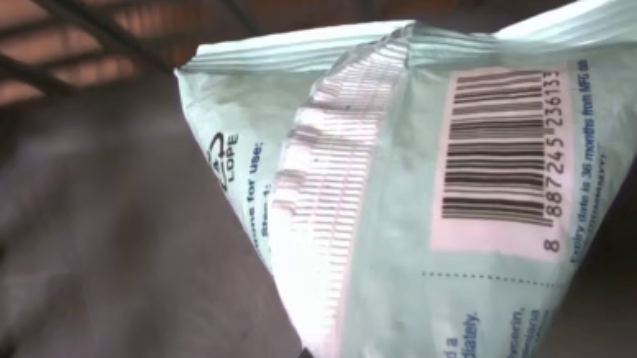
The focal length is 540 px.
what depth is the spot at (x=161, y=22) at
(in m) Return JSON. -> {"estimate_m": 0.152}
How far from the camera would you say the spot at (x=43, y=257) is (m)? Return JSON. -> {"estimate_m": 0.215}
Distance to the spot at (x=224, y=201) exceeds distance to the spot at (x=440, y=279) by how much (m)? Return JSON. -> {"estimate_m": 0.135}
